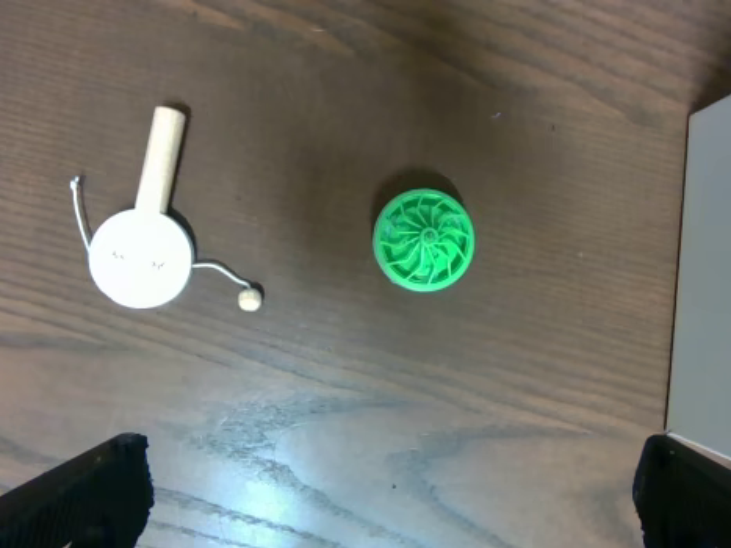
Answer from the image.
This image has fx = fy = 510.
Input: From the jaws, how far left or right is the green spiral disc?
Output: My estimate is 20 mm right.
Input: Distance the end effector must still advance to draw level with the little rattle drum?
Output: That'd be 168 mm.
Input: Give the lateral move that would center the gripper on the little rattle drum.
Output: About 124 mm left, I think.
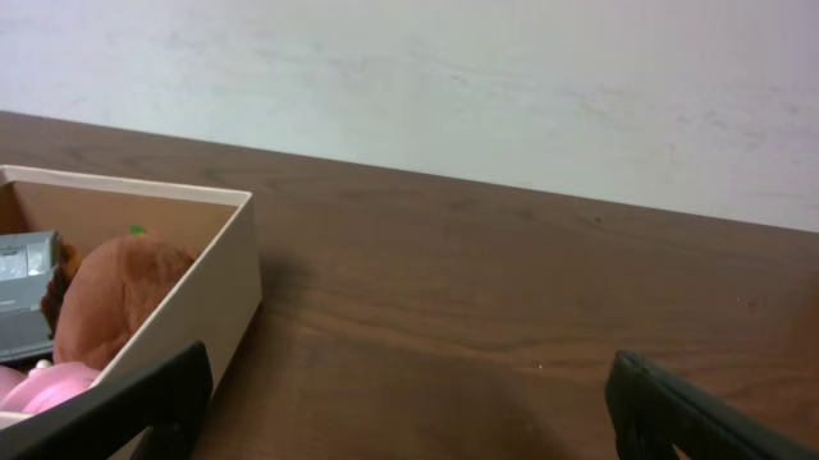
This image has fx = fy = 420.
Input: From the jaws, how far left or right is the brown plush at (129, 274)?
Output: My estimate is 153 mm left.
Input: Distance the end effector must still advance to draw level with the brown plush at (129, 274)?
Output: That'd be 124 mm.
